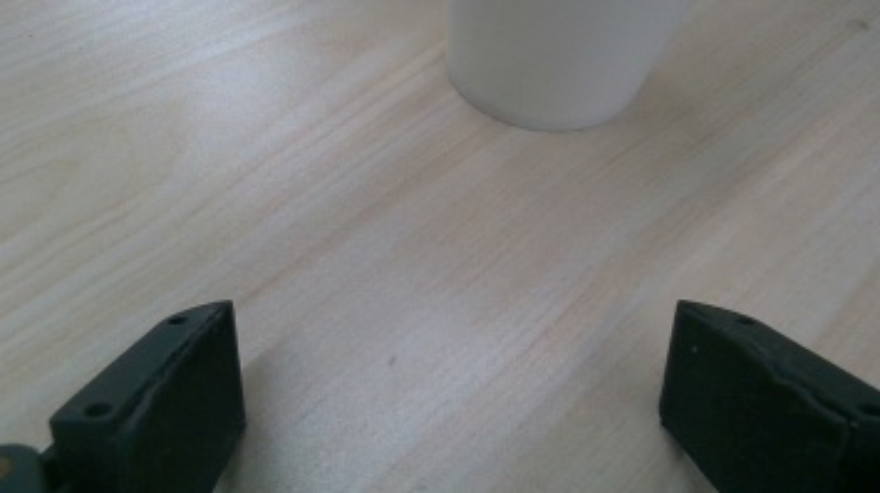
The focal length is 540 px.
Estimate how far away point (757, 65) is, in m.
0.155
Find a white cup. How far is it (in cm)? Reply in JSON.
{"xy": [551, 58], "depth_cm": 12.5}
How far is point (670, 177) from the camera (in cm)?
13.4
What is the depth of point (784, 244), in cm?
12.3
